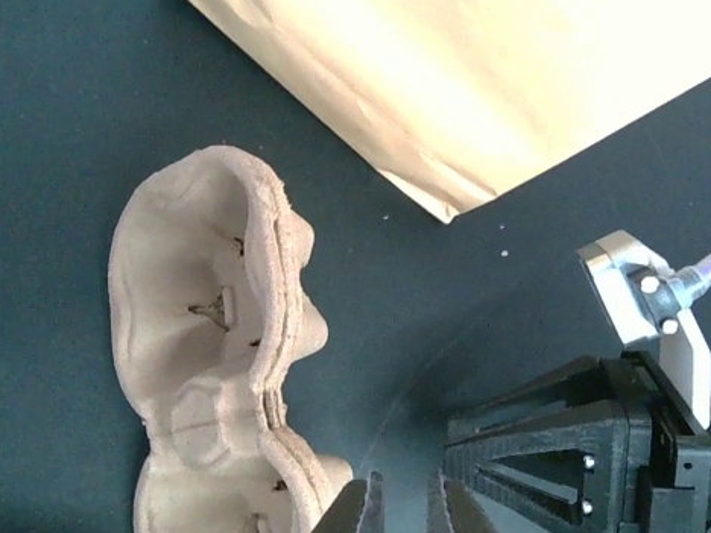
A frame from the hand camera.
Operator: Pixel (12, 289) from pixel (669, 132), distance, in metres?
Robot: 0.447 metres
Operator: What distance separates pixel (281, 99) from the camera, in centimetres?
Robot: 34.2 centimetres
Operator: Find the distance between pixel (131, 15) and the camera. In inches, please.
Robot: 12.9 inches
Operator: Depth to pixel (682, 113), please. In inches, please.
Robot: 18.3 inches
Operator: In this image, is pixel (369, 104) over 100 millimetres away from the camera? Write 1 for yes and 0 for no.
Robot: 1
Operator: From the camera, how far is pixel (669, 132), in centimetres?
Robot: 45.1 centimetres
